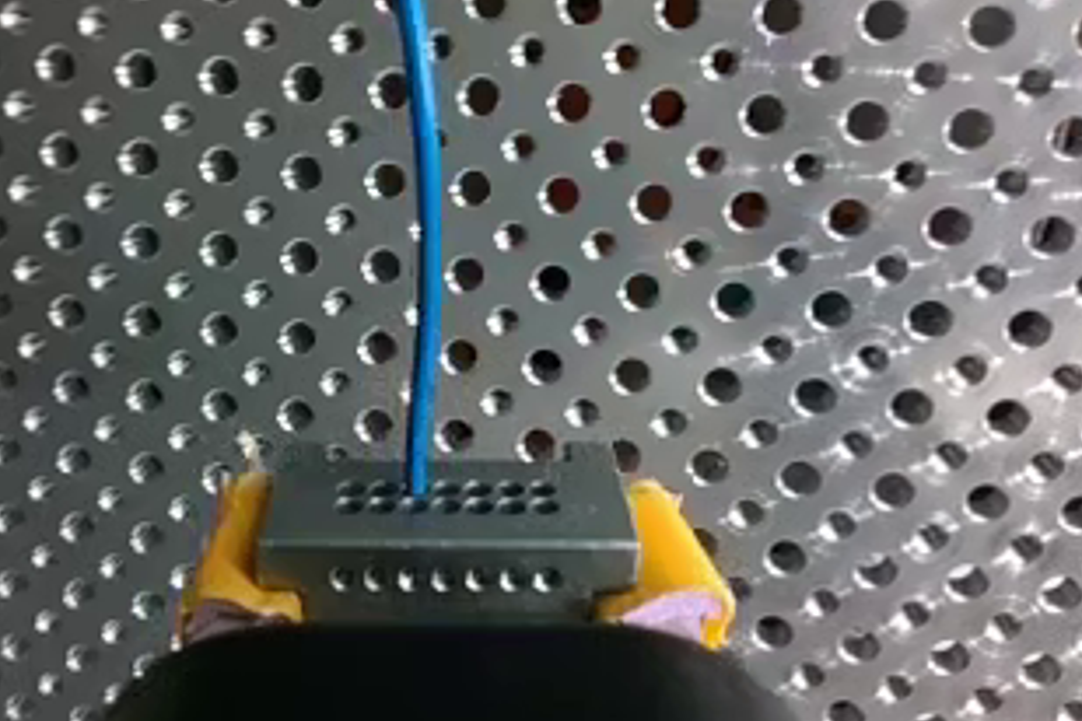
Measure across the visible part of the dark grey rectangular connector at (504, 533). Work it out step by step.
True size ~ 4.3 cm
Edge pixels: (264, 533), (635, 533)
Size in the image = 635 - 264 = 371 px
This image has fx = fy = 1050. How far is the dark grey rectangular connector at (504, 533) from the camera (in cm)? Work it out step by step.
Distance = focal length * true size / size in the image = 1050 * 4.3 / 371 = 12.2 cm
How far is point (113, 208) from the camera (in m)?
0.256
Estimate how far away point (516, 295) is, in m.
0.243
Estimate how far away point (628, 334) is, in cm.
24.0
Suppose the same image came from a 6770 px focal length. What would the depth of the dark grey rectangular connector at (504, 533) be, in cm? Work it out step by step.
Distance = focal length * true size / size in the image = 6770 * 4.3 / 371 = 78.5 cm
